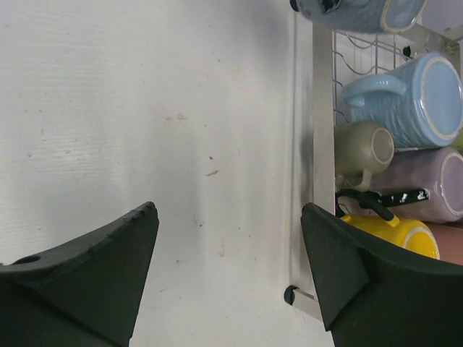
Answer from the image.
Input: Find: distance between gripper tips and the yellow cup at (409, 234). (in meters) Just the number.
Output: 0.196
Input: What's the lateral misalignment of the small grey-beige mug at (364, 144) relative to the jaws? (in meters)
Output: 0.135 right
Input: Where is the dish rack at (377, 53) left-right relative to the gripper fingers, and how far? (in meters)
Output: 0.231 right
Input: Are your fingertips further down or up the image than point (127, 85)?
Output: down
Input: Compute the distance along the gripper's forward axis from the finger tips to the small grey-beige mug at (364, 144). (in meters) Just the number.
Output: 0.125
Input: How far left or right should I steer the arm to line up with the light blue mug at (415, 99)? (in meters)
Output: 0.183 right
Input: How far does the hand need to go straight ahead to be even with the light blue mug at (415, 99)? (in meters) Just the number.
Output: 0.154
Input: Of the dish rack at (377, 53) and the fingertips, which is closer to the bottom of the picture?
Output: the fingertips
